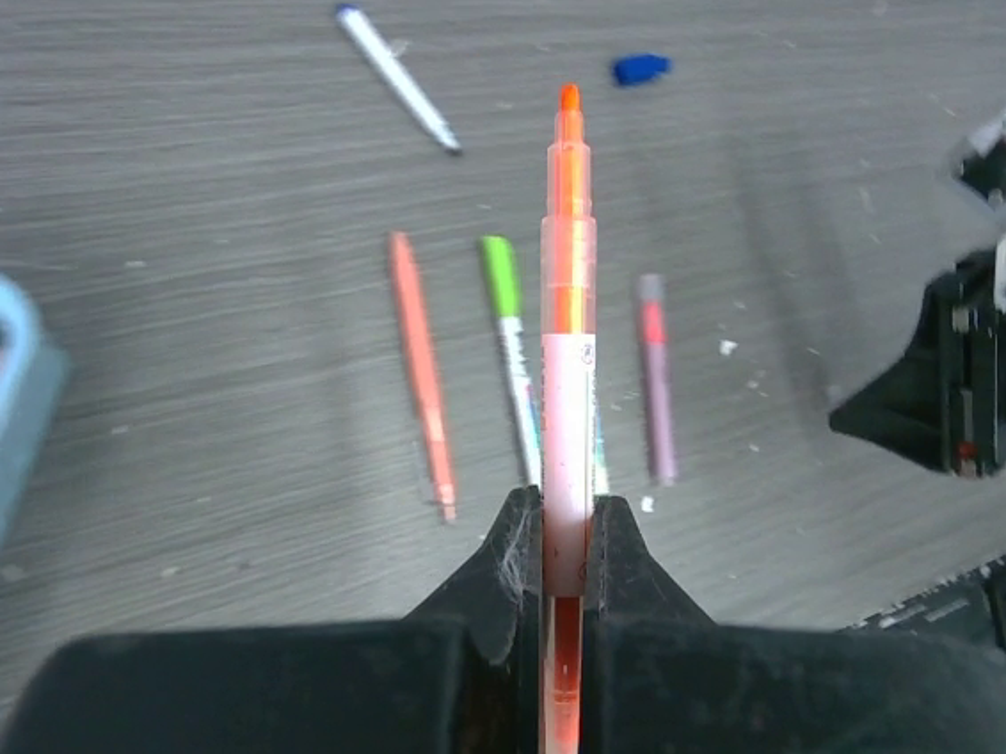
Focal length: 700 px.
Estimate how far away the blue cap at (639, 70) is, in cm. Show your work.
True size: about 3.6 cm
Edges: (610, 70), (670, 70)
Size in pixels = 670 - 610 = 60 px
Distance = focal length * true size / size in pixels = 700 * 3.6 / 60 = 42.0 cm
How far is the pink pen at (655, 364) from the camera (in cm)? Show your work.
True size: about 11.6 cm
Edges: (648, 274), (665, 481)
Size in pixels = sqrt((665 - 648)^2 + (481 - 274)^2) = 208 px
Distance = focal length * true size / size in pixels = 700 * 11.6 / 208 = 39.0 cm
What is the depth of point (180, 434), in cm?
30.7
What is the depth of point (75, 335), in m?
0.293
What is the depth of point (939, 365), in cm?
32.9
